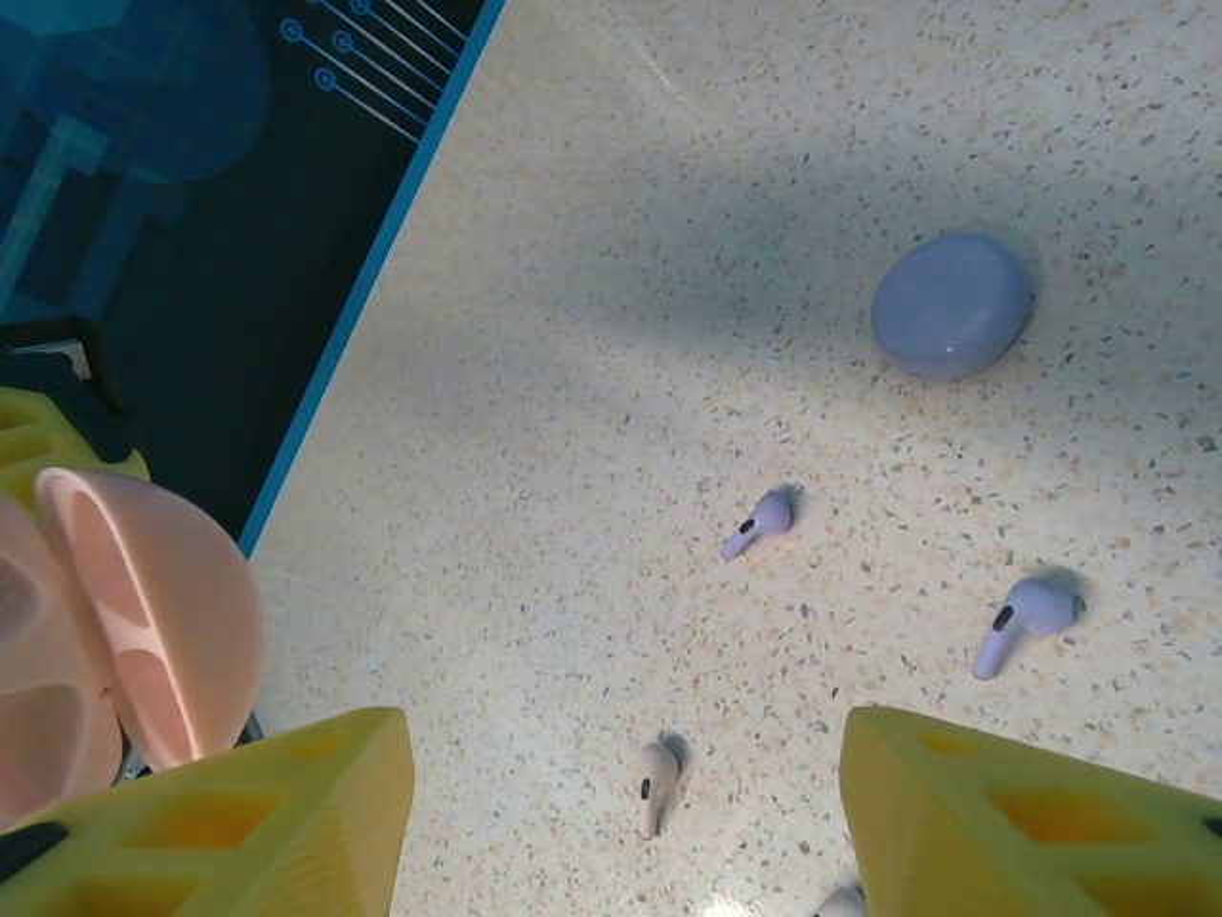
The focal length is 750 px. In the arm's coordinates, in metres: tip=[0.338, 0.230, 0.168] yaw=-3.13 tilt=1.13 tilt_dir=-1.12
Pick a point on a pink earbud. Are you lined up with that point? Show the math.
Pink earbud: pixel (657, 786)
Going straight down, the gripper lands at: (1029, 808)
Offset right in the image ≈ -0.120 m
Offset up in the image ≈ 0.013 m
Image right, in the arm's axes = (cos(yaw), sin(yaw)) = (cos(-3.13), sin(-3.13)) = (-1.000, -0.012)
Image up, in the arm's axes = (-sin(yaw), cos(yaw)) = (0.012, -1.000)
Move = offset right × image right + offset up × image up = -0.120 × (-1.000, -0.012) + 0.013 × (0.012, -1.000) = (0.120, -0.012) m
Goal = tip + move = (0.338, 0.230) + (0.120, -0.012) = (0.458, 0.218) m
Length of the move = √(0.120² + (-0.012)²) = 0.121 m
Lined up (within 0.02 m)? 0.121 ≥ 0.02, so no
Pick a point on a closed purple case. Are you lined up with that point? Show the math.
Closed purple case: pixel (951, 306)
Going straight down, the gripper lands at: (1029, 808)
Offset right in the image ≈ 0.021 m (measured parallel to the ground, though from here the point appears left of the landing spot)
Offset up in the image ≈ 0.142 m
Image right, in the arm's axes = (cos(yaw), sin(yaw)) = (cos(-3.13), sin(-3.13)) = (-1.000, -0.012)
Image up, in the arm's axes = (-sin(yaw), cos(yaw)) = (0.012, -1.000)
Move = offset right × image right + offset up × image up = 0.021 × (-1.000, -0.012) + 0.142 × (0.012, -1.000) = (-0.019, -0.142) m
Goal = tip + move = (0.338, 0.230) + (-0.019, -0.142) = (0.319, 0.088) m
Length of the move = √((-0.019)² + (-0.142)²) = 0.143 m
Lined up (within 0.02 m)? 0.143 ≥ 0.02, so no
